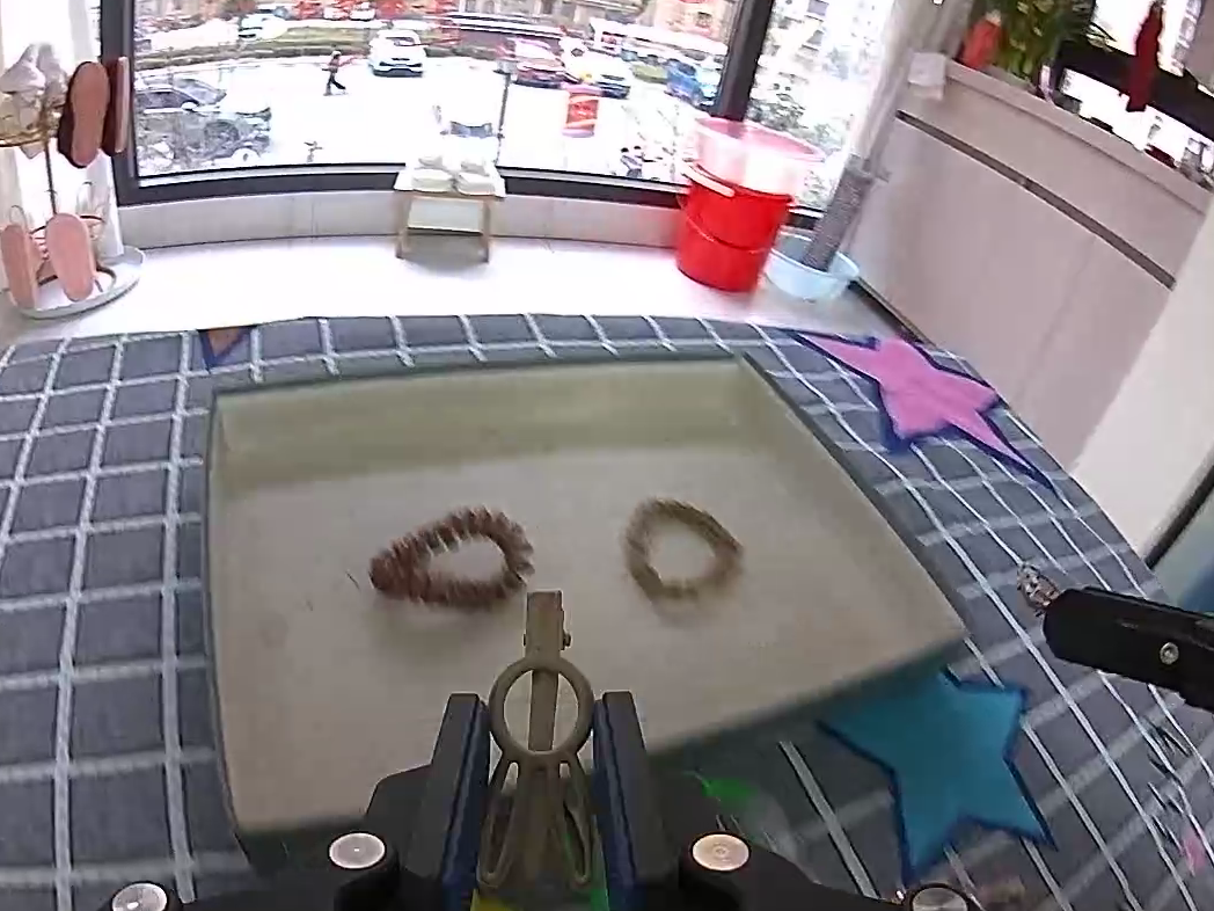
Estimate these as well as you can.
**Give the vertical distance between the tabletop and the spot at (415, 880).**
Approx. 0.14 metres

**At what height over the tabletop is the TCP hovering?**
Approx. 0.10 metres

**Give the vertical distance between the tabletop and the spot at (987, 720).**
Approx. 0.00 metres

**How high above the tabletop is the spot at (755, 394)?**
Approx. 0.02 metres

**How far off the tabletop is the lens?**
Approx. 0.22 metres

